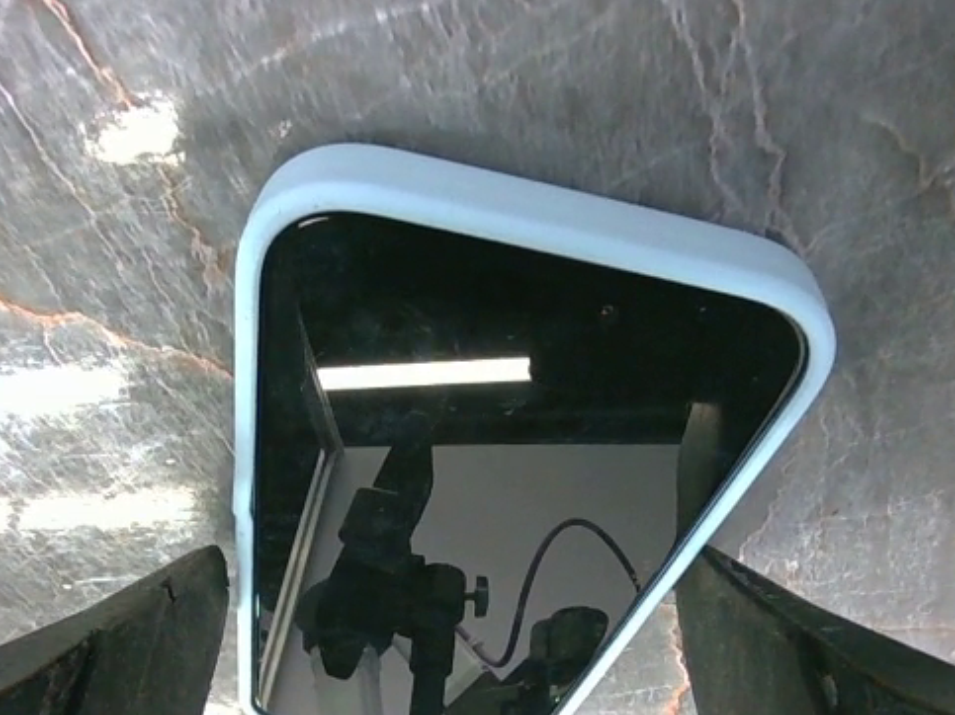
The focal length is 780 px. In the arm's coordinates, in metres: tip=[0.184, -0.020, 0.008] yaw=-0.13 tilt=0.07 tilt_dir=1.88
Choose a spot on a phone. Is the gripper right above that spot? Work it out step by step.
Phone: pixel (507, 467)
Going straight down, the gripper lands at: (449, 565)
Error right in the image ≈ 0.008 m
Error up in the image ≈ 0.035 m
Image right, in the arm's axes = (cos(yaw), sin(yaw)) = (cos(-0.13), sin(-0.13)) = (0.992, -0.130)
Image up, in the arm's axes = (-sin(yaw), cos(yaw)) = (0.130, 0.992)
Move = error right · image right + error up · image up = 0.008 · (0.992, -0.130) + 0.035 · (0.130, 0.992) = (0.012, 0.034) m
Goal = tip + move = (0.184, -0.020) + (0.012, 0.034) = (0.196, 0.014) m
Distance to move = √(0.012² + 0.034²) = 0.036 m
Lined up (within 0.02 m)? 0.036 ≥ 0.02, so no
